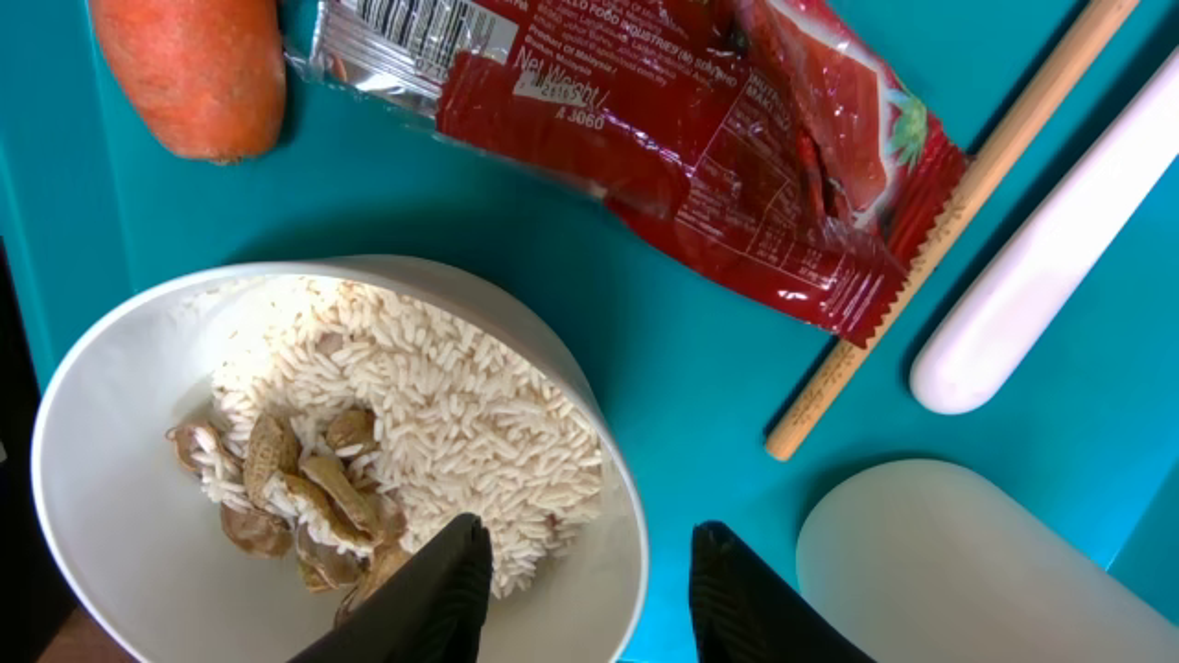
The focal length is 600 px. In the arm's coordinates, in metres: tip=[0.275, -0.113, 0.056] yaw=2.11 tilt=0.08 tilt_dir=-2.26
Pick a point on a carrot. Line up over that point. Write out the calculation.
Carrot: pixel (190, 48)
Going straight down, the gripper lands at: (595, 378)
Error right in the picture: about -0.069 m
Error up in the picture: about 0.074 m
Picture right, in the arm's axes = (cos(yaw), sin(yaw)) = (cos(2.11), sin(2.11)) = (-0.513, 0.858)
Picture up, in the arm's axes = (-sin(yaw), cos(yaw)) = (-0.858, -0.513)
Move = error right * picture right + error up * picture up = -0.069 * (-0.513, 0.858) + 0.074 * (-0.858, -0.513) = (-0.028, -0.097) m
New position = tip + move = (0.275, -0.113) + (-0.028, -0.097) = (0.247, -0.210) m
Length of the move = sqrt((-0.028)^2 + (-0.097)^2) = 0.101 m
Lined up already (within 0.02 m)? 0.101 >= 0.02, so no
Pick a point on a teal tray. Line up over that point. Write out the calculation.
Teal tray: pixel (124, 218)
Going straight down, the gripper lands at: (595, 378)
Error right in the picture: about -0.113 m
Error up in the picture: about 0.039 m
Picture right, in the arm's axes = (cos(yaw), sin(yaw)) = (cos(2.11), sin(2.11)) = (-0.513, 0.858)
Picture up, in the arm's axes = (-sin(yaw), cos(yaw)) = (-0.858, -0.513)
Move = error right * picture right + error up * picture up = -0.113 * (-0.513, 0.858) + 0.039 * (-0.858, -0.513) = (0.025, -0.117) m
New position = tip + move = (0.275, -0.113) + (0.025, -0.117) = (0.300, -0.230) m
Length of the move = sqrt(0.025^2 + (-0.117)^2) = 0.120 m
Lined up already (within 0.02 m)? 0.120 >= 0.02, so no
